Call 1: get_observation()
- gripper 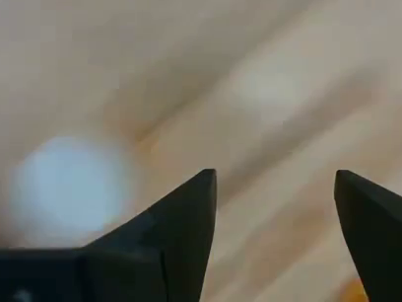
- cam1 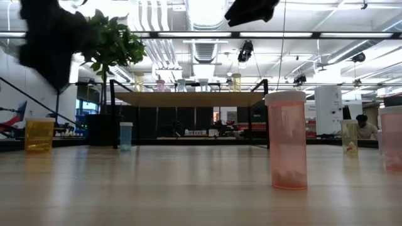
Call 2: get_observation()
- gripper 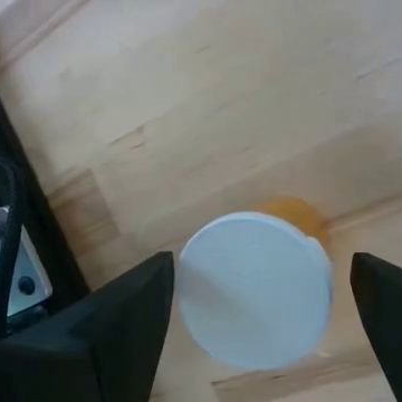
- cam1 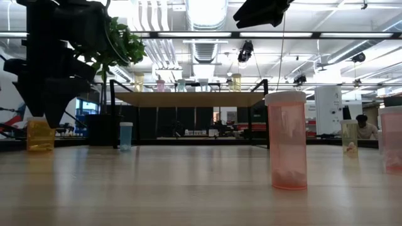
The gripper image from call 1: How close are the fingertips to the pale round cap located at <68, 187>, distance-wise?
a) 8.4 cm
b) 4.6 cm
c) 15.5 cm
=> c) 15.5 cm
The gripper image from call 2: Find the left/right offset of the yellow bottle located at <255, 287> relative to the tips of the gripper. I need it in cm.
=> Left 0.3 cm.
